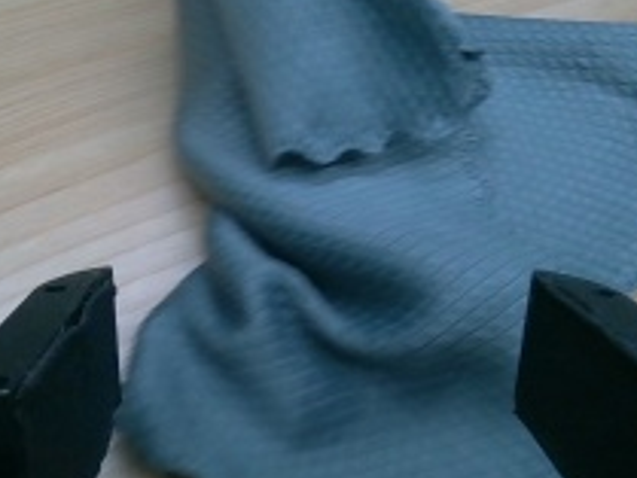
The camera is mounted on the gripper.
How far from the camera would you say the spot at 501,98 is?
about 17.1 centimetres
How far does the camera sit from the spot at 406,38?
about 12.7 centimetres
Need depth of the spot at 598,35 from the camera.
about 17.4 centimetres
